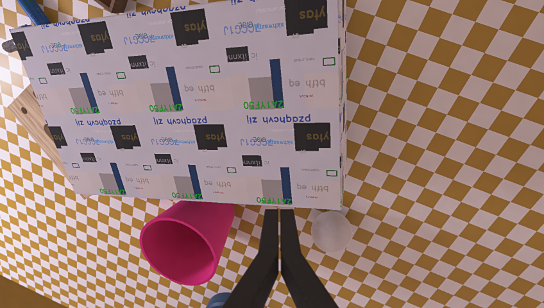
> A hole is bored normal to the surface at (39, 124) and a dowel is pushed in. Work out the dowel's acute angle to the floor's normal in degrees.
0 deg
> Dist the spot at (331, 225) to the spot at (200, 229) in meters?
0.13 m
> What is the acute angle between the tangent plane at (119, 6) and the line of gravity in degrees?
0 deg
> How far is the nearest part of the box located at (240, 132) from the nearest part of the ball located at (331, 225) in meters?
0.05 m
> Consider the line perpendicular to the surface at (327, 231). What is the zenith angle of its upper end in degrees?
38 deg
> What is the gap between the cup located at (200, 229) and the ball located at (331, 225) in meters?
0.09 m
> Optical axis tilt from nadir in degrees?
29 deg
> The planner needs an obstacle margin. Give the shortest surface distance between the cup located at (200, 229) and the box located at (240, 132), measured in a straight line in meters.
0.03 m
